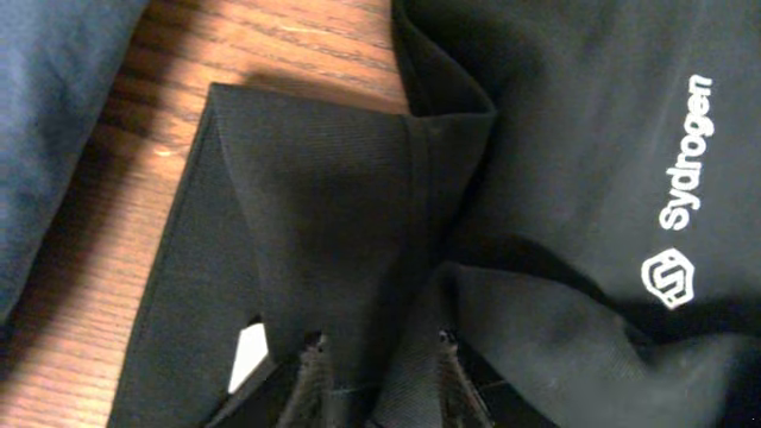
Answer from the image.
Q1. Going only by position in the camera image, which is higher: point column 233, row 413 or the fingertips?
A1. the fingertips

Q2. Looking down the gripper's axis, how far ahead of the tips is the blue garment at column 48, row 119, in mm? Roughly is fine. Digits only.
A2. 34

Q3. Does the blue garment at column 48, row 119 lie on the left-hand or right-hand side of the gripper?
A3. left

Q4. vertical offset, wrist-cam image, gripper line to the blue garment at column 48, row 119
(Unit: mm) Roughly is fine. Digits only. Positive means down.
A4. -50

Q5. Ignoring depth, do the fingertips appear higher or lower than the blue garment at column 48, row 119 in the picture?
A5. lower

